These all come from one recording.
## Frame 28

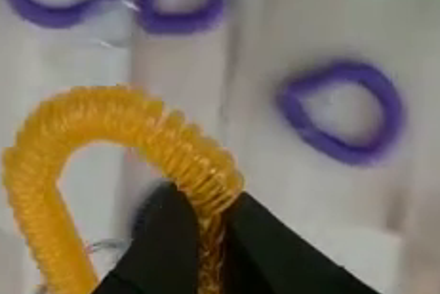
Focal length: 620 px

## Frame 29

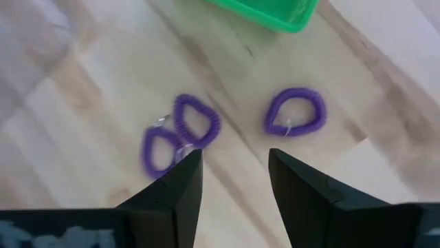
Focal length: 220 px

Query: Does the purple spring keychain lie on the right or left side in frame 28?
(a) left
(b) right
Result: (b) right
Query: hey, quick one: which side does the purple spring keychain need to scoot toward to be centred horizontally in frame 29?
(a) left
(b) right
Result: (a) left
